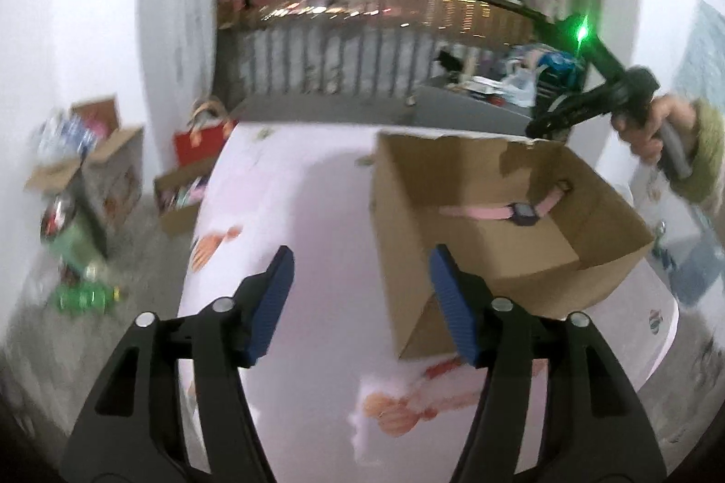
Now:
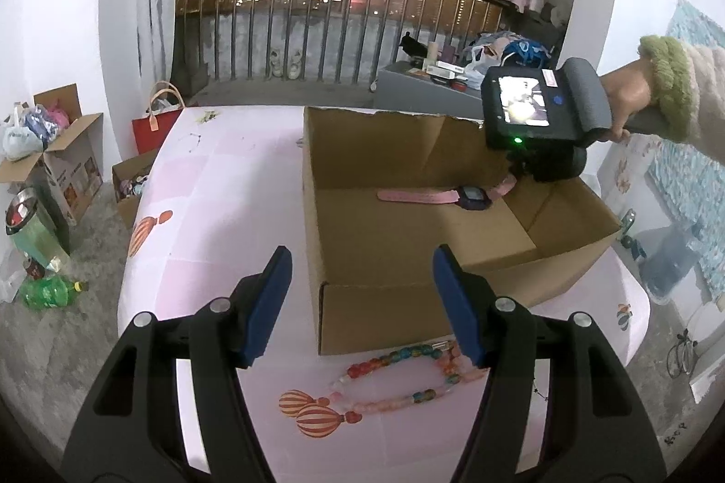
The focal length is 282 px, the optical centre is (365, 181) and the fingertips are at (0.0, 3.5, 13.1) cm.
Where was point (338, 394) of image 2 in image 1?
[416, 395]
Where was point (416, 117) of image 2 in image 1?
[475, 140]
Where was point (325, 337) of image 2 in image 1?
[410, 343]
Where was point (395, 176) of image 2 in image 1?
[456, 194]
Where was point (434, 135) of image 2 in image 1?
[490, 156]
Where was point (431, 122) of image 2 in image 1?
[487, 144]
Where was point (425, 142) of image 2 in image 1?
[482, 163]
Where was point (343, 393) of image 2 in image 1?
[421, 393]
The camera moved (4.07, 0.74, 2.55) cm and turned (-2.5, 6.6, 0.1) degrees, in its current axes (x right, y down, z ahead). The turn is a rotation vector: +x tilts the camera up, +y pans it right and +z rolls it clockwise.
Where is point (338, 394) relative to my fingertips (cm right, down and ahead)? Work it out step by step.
Match in image 1: (416, 395)
Lens distortion: too large to triangulate
Depth ≈ 16.3 cm
Right of the camera ≈ -2.0 cm
Down from the camera ≈ 15.7 cm
Offset = (right, down, depth) - fingertips = (-2.0, 15.7, 16.3) - (0.0, 3.5, 13.1) = (-2.0, 12.2, 3.2) cm
Between the fingers? no
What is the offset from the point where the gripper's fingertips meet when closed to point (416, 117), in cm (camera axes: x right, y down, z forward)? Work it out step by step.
Match in image 1: (475, 140)
Lens distortion: too large to triangulate
Depth ≈ 31.7 cm
Right of the camera ≈ 6.0 cm
Down from the camera ≈ -7.5 cm
Offset = (right, down, depth) - fingertips = (6.0, -7.5, 31.7) - (0.0, 3.5, 13.1) = (6.0, -11.0, 18.6) cm
Between the fingers? no
